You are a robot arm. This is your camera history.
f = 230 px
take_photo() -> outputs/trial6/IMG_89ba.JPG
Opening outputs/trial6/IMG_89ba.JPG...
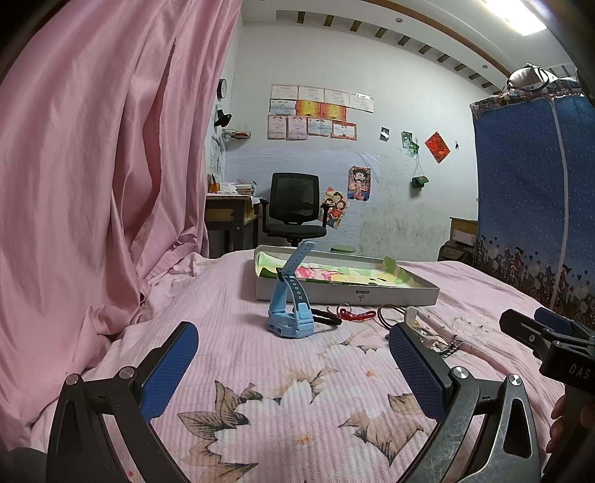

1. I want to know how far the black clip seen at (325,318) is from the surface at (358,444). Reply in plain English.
Straight-line distance, the black clip seen at (325,318) to the surface at (358,444): 164mm.
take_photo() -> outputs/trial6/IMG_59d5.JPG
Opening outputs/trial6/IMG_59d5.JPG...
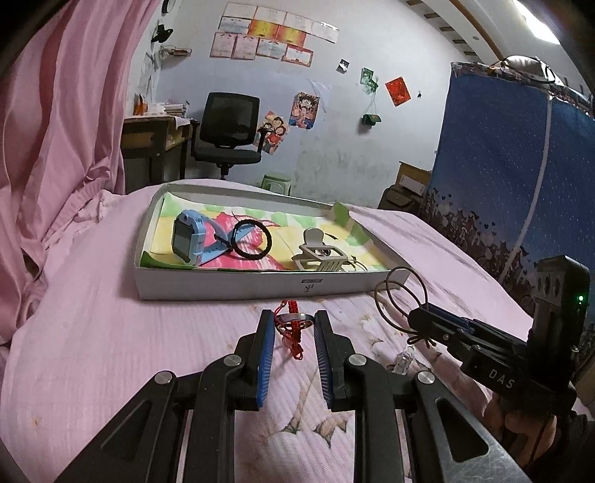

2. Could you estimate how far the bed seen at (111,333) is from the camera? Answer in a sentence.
Measured from the camera, the bed seen at (111,333) is 121mm away.
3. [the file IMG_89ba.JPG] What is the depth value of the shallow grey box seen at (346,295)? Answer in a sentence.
The camera sees the shallow grey box seen at (346,295) at a depth of 336mm.
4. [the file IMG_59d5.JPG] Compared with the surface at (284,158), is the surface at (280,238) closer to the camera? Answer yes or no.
Yes
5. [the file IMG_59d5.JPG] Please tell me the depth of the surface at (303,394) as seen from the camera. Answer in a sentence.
The surface at (303,394) sits 126mm from the camera.
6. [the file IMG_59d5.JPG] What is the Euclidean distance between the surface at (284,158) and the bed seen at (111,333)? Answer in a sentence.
The straight-line distance between the surface at (284,158) and the bed seen at (111,333) is 2169mm.
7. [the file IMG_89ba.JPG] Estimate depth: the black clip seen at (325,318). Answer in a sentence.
The z-distance from the camera to the black clip seen at (325,318) is 260mm.
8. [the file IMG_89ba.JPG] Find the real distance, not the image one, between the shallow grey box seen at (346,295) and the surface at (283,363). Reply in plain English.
Straight-line distance, the shallow grey box seen at (346,295) to the surface at (283,363): 180mm.
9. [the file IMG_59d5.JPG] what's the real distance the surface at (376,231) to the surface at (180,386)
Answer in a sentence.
The actual distance between the surface at (376,231) and the surface at (180,386) is close to 507mm.
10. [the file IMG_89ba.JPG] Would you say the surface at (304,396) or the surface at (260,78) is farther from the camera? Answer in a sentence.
In terms of distance to the camera, between the surface at (304,396) and the surface at (260,78) the larger belongs to the surface at (260,78).
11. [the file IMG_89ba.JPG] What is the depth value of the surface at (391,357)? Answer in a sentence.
The distance between the lens and the surface at (391,357) is 190mm.
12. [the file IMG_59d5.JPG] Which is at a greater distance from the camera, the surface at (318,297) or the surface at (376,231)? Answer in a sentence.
Between the surface at (318,297) and the surface at (376,231), the greater distance from the camera belongs to the surface at (376,231).
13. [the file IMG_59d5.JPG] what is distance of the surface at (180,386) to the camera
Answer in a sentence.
The camera is separated from the surface at (180,386) by 64mm.
